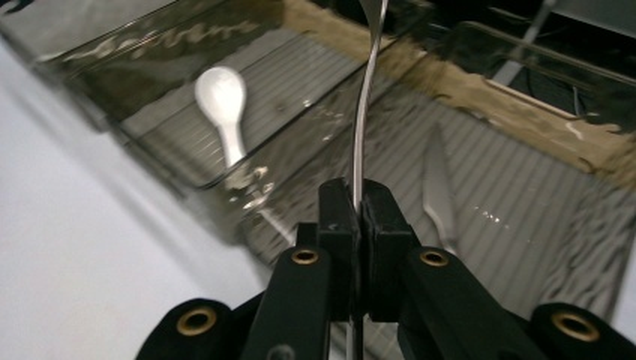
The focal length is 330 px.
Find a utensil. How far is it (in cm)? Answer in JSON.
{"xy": [438, 191], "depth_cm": 25.7}
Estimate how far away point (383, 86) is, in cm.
25.8
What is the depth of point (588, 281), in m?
0.169
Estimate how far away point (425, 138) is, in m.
0.293
